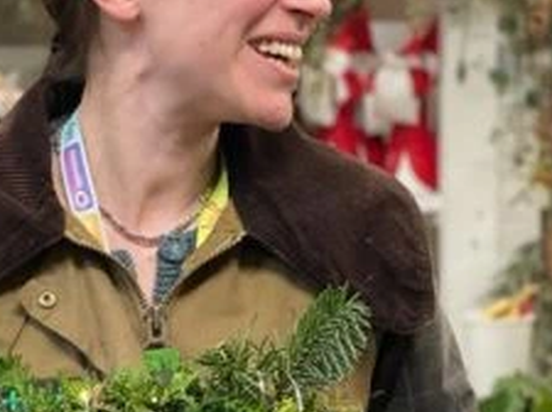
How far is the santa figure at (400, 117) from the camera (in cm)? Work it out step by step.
Edge pixels: (432, 19), (430, 194)
Physical span ≈ 23.5 cm
Span in the image = √((432 − 430)² + (194 − 19)²) = 175 px
Focal length ≈ 1650 px
Distance = focal length × physical span / span in the image = 1650 × 23.5 / 175 = 221.6 cm
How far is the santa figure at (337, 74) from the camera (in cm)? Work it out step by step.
Edge pixels: (355, 5), (355, 157)
Physical span ≈ 20.3 cm
Span in the image = 157 − 5 = 152 px
Distance = focal length × physical span / span in the image = 1650 × 20.3 / 152 = 220.4 cm
